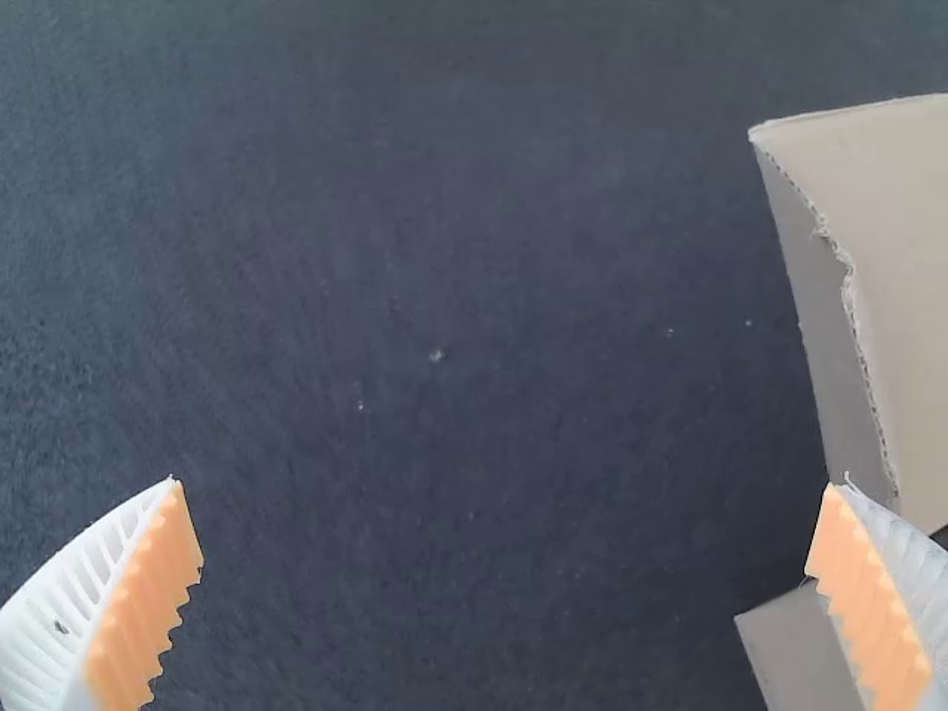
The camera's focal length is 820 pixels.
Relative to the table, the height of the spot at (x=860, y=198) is 14.5 cm.
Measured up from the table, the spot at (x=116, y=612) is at 20.0 cm.
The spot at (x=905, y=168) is 14.8 cm above the table.
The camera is 29.9 cm above the table.
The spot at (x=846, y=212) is 14.4 cm above the table.
